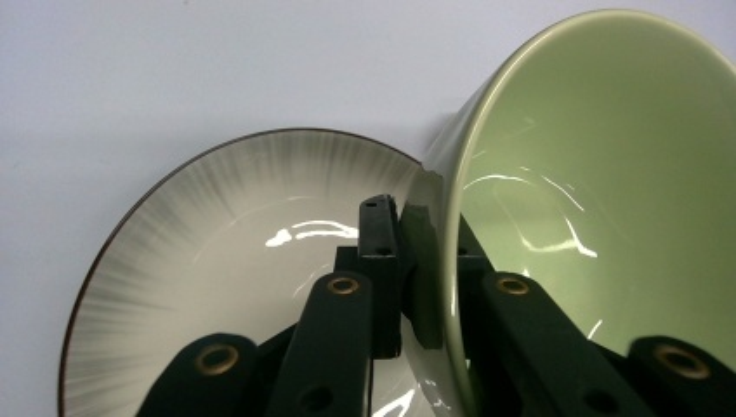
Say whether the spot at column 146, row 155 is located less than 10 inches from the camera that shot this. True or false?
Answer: True.
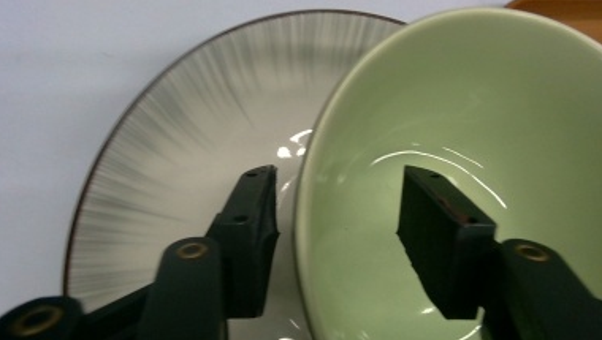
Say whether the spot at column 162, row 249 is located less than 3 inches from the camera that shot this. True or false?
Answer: False.
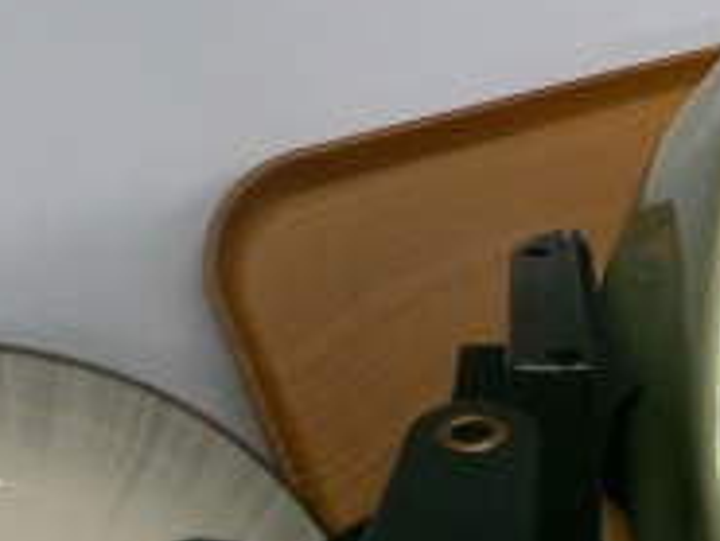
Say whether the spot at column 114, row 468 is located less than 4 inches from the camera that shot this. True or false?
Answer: False.
